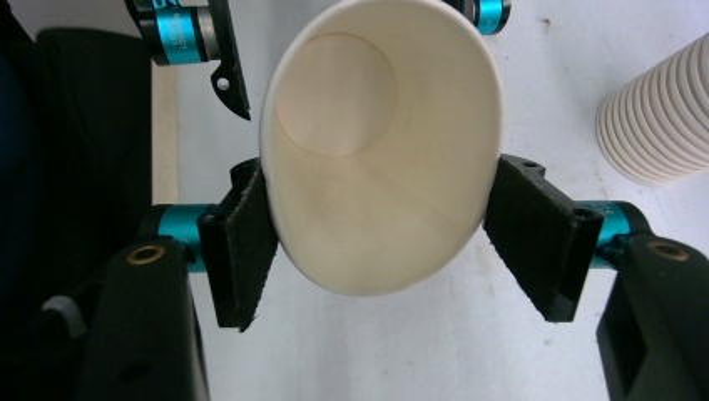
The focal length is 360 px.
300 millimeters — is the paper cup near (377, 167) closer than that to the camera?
yes

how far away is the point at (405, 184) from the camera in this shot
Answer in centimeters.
14 centimeters

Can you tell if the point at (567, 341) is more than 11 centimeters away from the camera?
yes

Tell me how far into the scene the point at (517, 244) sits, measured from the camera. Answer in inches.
4 inches

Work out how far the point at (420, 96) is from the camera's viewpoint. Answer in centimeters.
13 centimeters

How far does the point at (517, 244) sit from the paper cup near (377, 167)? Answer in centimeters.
7 centimeters

